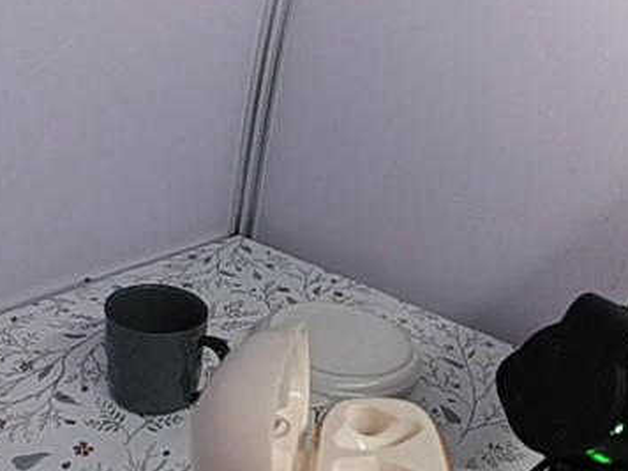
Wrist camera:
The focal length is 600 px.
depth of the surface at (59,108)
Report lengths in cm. 62.9
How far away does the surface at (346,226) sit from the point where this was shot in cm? 90.0
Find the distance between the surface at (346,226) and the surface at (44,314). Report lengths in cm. 45.7
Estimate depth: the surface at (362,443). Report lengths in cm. 8.6
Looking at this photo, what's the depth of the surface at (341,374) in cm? 56.5
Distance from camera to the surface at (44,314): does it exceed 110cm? no
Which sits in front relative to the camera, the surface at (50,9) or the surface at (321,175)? surface at (50,9)
